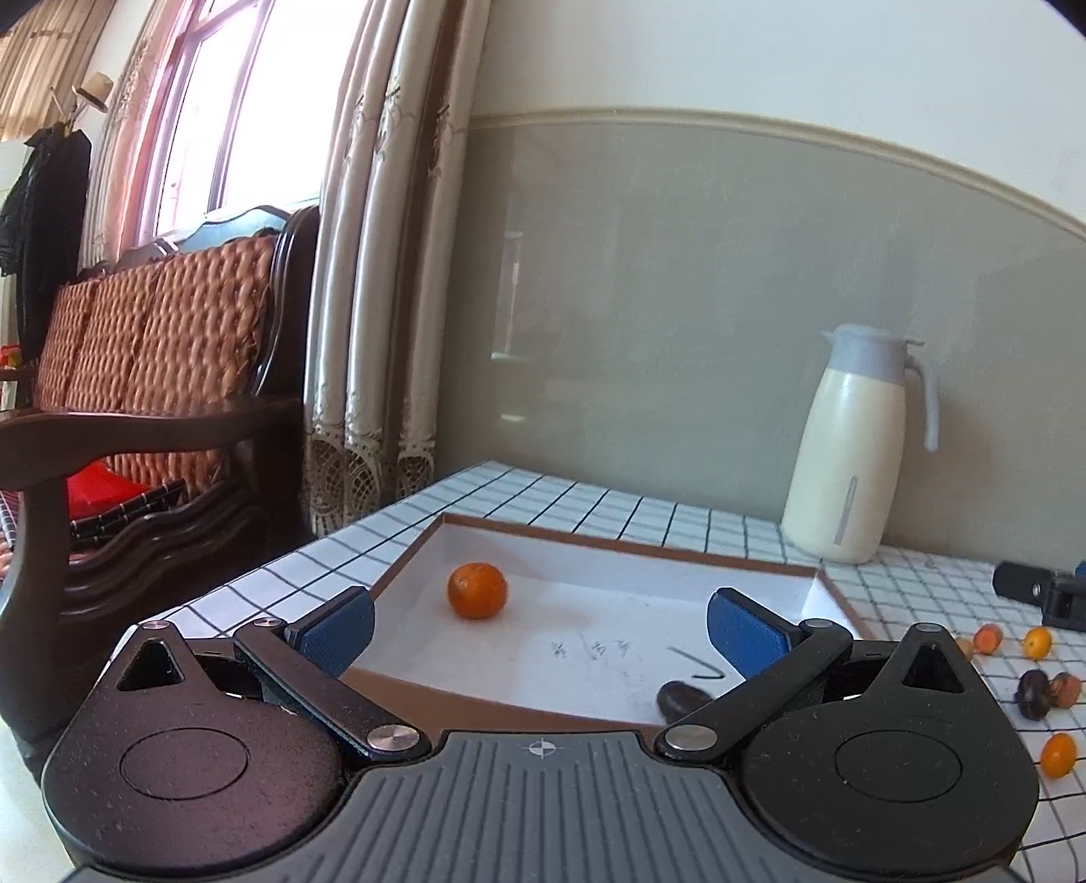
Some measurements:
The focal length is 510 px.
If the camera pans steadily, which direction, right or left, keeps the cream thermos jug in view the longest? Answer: Right.
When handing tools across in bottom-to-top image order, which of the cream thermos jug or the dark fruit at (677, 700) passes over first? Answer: The dark fruit.
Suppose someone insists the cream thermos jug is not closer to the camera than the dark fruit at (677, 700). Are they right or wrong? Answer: Right.
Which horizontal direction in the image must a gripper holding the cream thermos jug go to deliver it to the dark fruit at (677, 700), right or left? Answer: Left.
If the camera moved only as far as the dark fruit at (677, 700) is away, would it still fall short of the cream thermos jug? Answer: Yes.
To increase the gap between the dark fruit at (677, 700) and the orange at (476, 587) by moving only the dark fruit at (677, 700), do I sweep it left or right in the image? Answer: Right.
